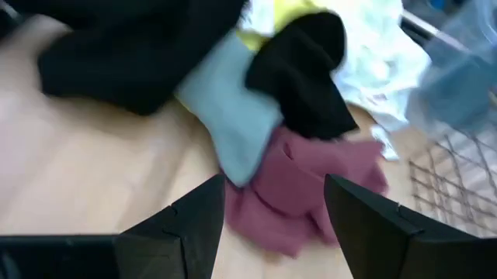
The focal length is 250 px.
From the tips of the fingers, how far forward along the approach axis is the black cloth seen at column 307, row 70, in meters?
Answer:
roughly 0.136 meters
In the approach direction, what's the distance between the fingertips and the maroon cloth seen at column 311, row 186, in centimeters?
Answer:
roughly 7.3 centimeters
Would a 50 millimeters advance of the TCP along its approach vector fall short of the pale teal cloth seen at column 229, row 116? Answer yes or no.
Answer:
yes
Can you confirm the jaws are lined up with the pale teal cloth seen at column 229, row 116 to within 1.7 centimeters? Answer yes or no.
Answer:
no
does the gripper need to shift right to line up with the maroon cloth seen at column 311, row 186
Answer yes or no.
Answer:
yes
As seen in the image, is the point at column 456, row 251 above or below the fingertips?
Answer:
below
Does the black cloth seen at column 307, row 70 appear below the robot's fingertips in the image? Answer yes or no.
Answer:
no
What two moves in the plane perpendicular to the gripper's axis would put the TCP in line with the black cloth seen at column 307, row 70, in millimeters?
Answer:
41 millimeters right, 35 millimeters up
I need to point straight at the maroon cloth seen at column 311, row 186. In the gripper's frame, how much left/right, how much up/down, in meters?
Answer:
0.037 meters right, 0.046 meters down
